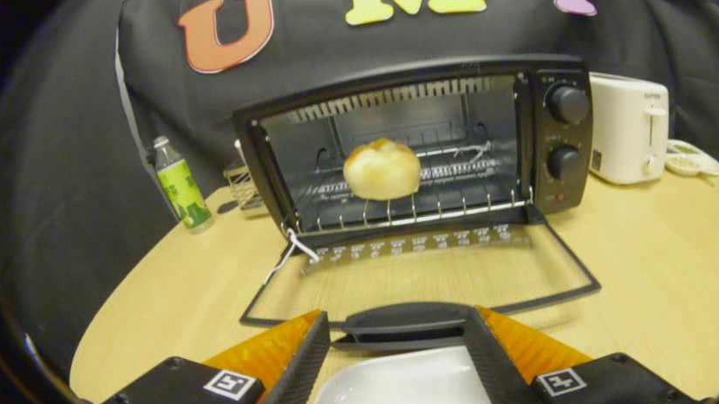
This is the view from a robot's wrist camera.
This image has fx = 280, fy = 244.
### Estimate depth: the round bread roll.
241 millimetres

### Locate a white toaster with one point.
(629, 129)

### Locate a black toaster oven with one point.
(426, 148)

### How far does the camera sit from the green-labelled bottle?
379 millimetres

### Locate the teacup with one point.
no teacup visible

